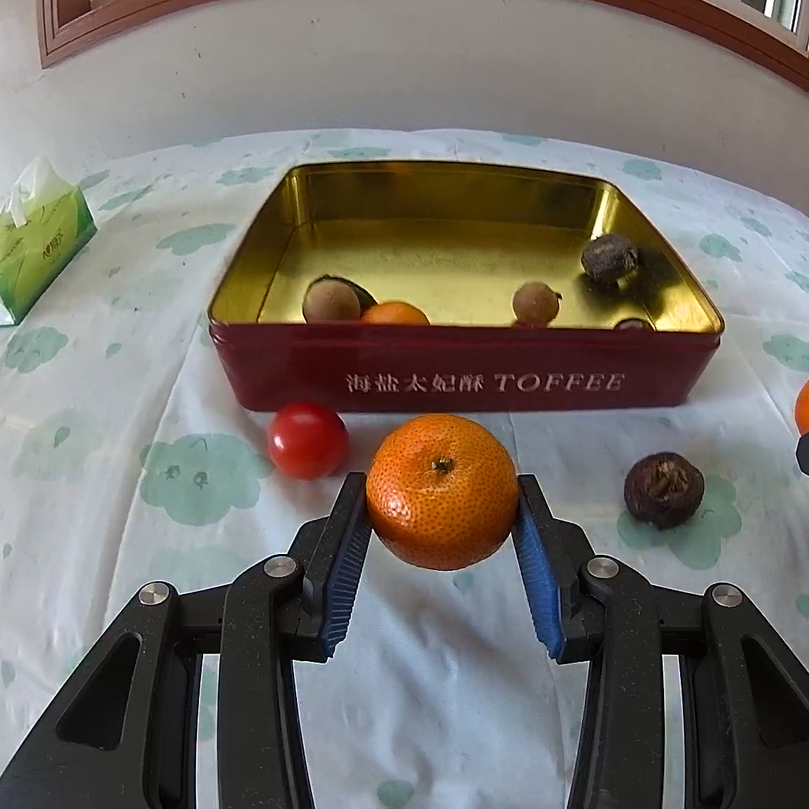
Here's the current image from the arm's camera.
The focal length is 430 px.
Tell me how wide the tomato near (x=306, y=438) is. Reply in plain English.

Edge to edge, the tomato near (x=306, y=438) spans 3.1 cm.

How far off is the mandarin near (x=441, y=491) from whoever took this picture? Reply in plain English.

The range from the camera to the mandarin near (x=441, y=491) is 9.7 cm.

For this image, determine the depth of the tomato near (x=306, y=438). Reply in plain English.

The depth of the tomato near (x=306, y=438) is 15.2 cm.

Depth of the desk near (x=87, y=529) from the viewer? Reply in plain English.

The desk near (x=87, y=529) is at a depth of 13.3 cm.

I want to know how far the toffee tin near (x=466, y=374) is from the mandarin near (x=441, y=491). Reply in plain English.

The distance of the toffee tin near (x=466, y=374) from the mandarin near (x=441, y=491) is about 8.3 cm.

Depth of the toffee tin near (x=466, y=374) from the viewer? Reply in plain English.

From the viewpoint of this photo, the toffee tin near (x=466, y=374) is 17.5 cm away.

